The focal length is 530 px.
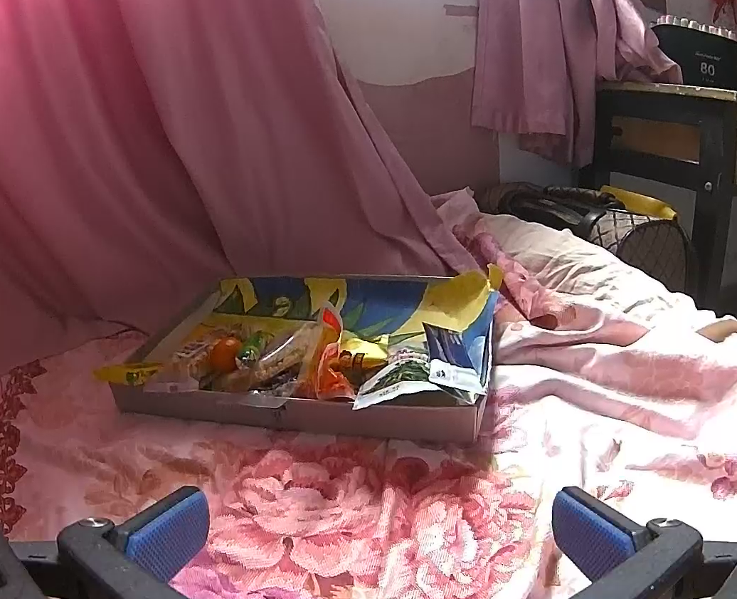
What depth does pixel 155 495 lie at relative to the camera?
37.0 centimetres

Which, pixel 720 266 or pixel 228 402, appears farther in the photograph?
pixel 720 266

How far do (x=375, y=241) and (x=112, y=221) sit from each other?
0.378 metres

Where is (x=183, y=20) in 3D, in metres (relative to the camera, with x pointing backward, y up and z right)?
(-0.618, 0.382, -0.247)

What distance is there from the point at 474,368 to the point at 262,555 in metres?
0.245

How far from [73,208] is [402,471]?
0.549 meters

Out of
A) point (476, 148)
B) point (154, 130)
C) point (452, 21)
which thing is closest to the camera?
point (154, 130)

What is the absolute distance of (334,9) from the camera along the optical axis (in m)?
0.782

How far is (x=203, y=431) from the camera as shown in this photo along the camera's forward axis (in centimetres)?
44.6

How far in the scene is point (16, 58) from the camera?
524mm

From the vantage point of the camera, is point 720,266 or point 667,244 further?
point 720,266

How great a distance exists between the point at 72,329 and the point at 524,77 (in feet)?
2.695

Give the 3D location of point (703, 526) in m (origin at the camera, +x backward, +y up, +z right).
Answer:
(-0.295, -0.152, 0.236)

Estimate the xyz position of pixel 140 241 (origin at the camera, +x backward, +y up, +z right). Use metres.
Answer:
(-0.699, 0.088, -0.318)

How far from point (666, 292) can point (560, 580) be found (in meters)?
0.362

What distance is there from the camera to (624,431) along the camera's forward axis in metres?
0.399

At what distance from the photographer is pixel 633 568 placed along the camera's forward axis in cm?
6.7

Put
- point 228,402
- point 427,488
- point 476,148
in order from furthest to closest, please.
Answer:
point 476,148, point 228,402, point 427,488

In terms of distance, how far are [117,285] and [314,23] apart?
1.438 feet

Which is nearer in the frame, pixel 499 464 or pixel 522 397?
pixel 499 464

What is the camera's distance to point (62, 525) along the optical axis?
33.2 cm

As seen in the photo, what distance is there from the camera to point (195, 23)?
0.640 m

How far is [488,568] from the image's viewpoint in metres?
0.292
